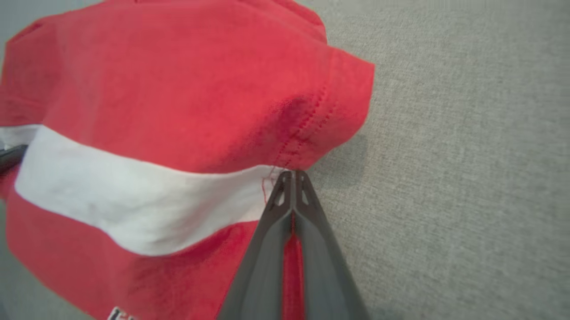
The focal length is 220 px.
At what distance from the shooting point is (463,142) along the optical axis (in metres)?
0.111

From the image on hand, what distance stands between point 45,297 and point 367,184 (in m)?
0.229

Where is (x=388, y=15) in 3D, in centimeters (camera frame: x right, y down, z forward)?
(8.8, -12.2, 18.5)

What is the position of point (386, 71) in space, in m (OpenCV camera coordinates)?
(0.068, -0.059, 0.148)

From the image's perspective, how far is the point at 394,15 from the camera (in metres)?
0.183

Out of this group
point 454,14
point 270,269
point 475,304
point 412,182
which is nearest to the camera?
point 270,269

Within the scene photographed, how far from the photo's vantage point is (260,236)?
0.069 metres

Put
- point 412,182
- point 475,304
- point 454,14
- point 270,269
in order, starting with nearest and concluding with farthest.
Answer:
point 270,269
point 475,304
point 412,182
point 454,14

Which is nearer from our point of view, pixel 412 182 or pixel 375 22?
pixel 412 182

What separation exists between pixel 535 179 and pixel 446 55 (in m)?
0.092

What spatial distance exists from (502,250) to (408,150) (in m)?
0.056

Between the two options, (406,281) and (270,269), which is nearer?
(270,269)

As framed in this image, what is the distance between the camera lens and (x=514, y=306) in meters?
0.077

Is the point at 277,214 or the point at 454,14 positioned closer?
the point at 277,214

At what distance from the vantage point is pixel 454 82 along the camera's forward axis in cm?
13.1

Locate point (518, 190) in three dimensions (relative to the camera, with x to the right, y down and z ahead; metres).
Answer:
(0.103, 0.014, 0.094)

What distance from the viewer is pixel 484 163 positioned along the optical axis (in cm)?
10.3

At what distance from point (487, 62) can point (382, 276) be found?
14.4 centimetres

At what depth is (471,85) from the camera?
12.7 centimetres

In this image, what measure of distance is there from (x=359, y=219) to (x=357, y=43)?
13.8 cm

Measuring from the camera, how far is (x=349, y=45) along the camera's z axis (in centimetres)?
17.3

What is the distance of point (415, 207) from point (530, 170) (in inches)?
2.13

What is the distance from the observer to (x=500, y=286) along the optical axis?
0.267ft
